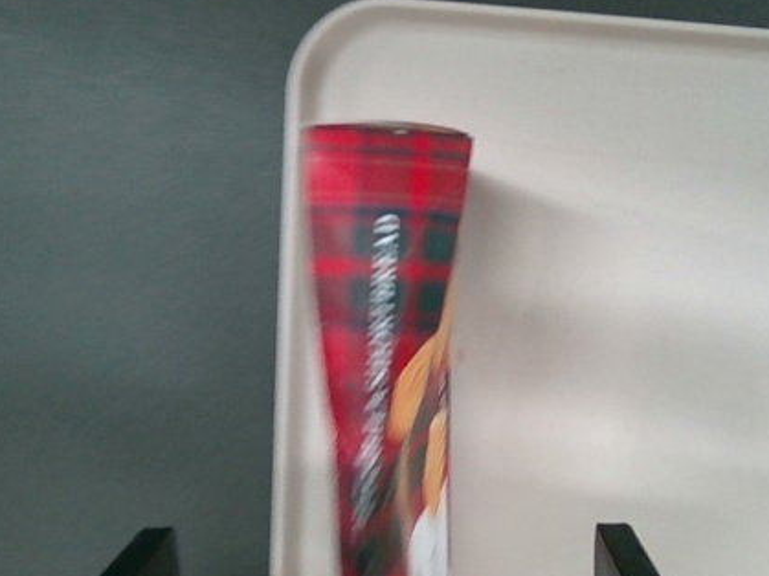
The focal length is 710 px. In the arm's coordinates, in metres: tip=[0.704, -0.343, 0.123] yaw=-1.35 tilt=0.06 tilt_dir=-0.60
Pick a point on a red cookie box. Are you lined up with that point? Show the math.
Red cookie box: pixel (388, 406)
Spot straight below the gripper: (383, 520)
Offset right in the picture ≈ 0.002 m
Offset up in the picture ≈ 0.028 m
Picture right, in the arm's axes = (cos(yaw), sin(yaw)) = (cos(-1.35), sin(-1.35)) = (0.219, -0.976)
Picture up, in the arm's axes = (-sin(yaw), cos(yaw)) = (0.976, 0.219)
Move = offset right × picture right + offset up × picture up = 0.002 × (0.219, -0.976) + 0.028 × (0.976, 0.219) = (0.028, 0.004) m
Target = tip + move = (0.704, -0.343) + (0.028, 0.004) = (0.732, -0.339) m
Distance to move = √(0.028² + 0.004²) = 0.028 m
Lined up (within 0.02 m)? 0.028 ≥ 0.02, so no
